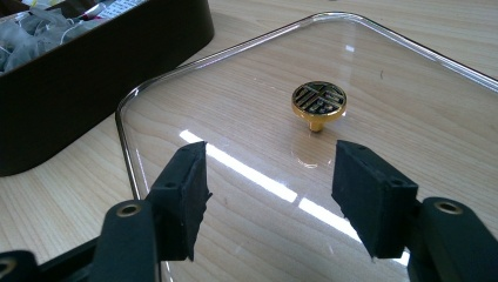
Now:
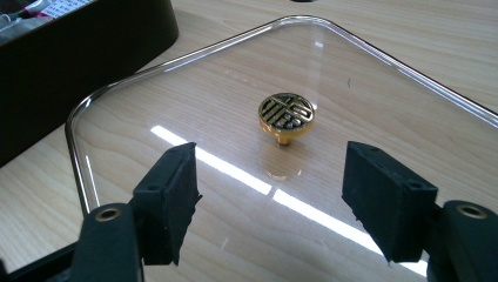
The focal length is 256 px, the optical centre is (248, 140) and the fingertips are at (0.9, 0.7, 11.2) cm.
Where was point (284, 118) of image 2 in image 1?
[317, 104]
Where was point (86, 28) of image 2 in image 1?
[134, 28]
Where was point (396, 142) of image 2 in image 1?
[432, 131]
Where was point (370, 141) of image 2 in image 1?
[403, 130]
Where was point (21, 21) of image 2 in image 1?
[83, 23]
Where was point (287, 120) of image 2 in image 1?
[319, 106]
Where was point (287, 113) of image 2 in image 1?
[319, 99]
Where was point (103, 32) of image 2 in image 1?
[148, 31]
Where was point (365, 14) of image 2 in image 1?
[400, 9]
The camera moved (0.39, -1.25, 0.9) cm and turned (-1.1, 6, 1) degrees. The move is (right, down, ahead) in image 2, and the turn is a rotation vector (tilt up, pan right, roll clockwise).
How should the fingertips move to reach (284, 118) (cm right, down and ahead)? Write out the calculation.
In image 1: (317, 104)
Lens distortion: small
With the camera's turn undone = (317, 104) rotated by (1.1, -6, -1) degrees = (288, 99)
Disparity in y = 99 - 118 = -19 px
Pixels from centre = 99 - 140 = -41 px
Depth = (focal length · move down - pixels from centre · move ahead) / disparity = (256 · (-1.25) - (-41) · 0.9) / (-19) = (-320 - (-36.9)) / (-19) = -283.1 / (-19) = 14.9 cm
Right of the camera = (x - centre x) · depth / focal length = (284 - 248) · 14.9 / 256 = 2.1 cm
Down from the camera = (y - centre y) · depth / focal length = (118 - 140) · 14.9 / 256 = -1.3 cm
From the fingertips = (right, down, depth) - fingertips = (2.1, -1.3, 14.9) - (0.9, 0.7, 11.2) = (1.2, -2.0, 3.7) cm
If I closed now, would that point be between the fingertips? no
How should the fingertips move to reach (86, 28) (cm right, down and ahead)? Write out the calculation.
In image 1: (134, 28)
Lens distortion: small, but there's too little parallax to triangulate reliably
Estimated depth ≈ 17.9 cm
Right of the camera ≈ -11.5 cm
Down from the camera ≈ -7.9 cm
From the fingertips = (right, down, depth) - fingertips = (-11.5, -7.9, 17.9) - (0.9, 0.7, 11.2) = (-12.4, -8.6, 6.7) cm
If I closed now, would that point be between the fingertips? no
